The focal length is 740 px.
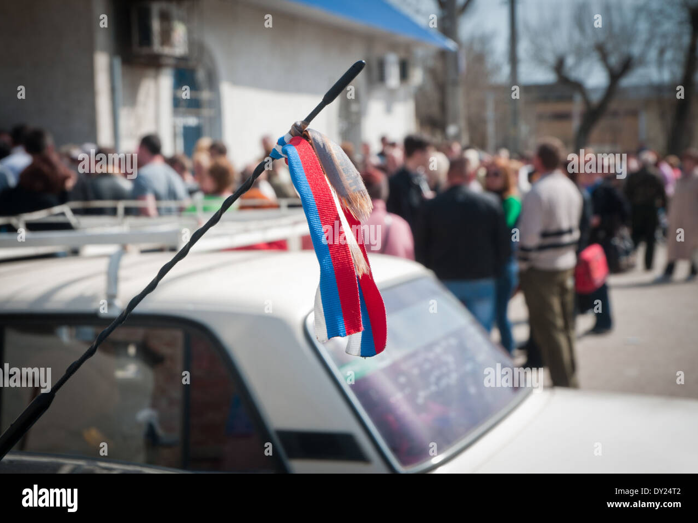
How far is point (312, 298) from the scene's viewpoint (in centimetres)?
221

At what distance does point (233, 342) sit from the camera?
212 centimetres

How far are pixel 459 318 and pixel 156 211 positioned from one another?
4109 mm

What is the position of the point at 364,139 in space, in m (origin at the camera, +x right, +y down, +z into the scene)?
(0.41, -3.17, 19.15)

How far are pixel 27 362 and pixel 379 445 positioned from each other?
52.9 inches

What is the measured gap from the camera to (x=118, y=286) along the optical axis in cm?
241

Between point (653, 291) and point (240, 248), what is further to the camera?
point (653, 291)

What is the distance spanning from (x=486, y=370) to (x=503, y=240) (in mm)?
3231

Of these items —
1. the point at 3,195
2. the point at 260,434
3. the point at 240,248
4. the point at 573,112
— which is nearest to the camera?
the point at 260,434

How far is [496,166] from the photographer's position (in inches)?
272

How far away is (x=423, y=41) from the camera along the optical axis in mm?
19212

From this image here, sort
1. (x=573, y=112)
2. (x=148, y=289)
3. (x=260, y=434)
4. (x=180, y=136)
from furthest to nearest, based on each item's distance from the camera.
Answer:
(x=573, y=112), (x=180, y=136), (x=260, y=434), (x=148, y=289)

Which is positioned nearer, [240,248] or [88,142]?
[240,248]

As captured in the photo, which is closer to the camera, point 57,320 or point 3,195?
point 57,320

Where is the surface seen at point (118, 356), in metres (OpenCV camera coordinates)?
(-0.79, 0.32, 2.52)

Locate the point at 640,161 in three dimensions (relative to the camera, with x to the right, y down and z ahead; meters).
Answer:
(5.36, -1.84, 13.54)

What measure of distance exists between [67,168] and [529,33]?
34.4 metres

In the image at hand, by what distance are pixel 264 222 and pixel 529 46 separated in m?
36.4

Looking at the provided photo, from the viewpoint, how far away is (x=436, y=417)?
225cm

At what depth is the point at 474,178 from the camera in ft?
20.5

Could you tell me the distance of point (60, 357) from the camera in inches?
100

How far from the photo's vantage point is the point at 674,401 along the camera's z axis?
2787mm

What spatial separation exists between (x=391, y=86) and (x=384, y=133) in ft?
4.15
